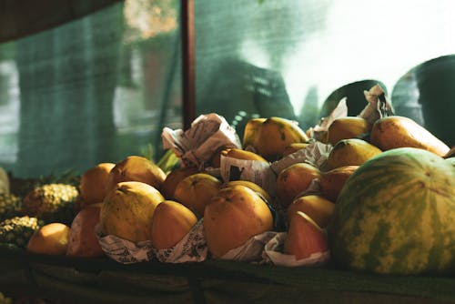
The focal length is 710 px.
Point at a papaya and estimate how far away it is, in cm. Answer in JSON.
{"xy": [405, 136], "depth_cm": 137.8}
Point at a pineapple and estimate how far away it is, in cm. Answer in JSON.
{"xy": [52, 203], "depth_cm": 181.0}
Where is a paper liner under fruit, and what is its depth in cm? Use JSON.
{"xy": [149, 252], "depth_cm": 131.1}
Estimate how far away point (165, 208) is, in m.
1.291
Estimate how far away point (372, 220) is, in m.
1.122
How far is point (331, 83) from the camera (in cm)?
219.5
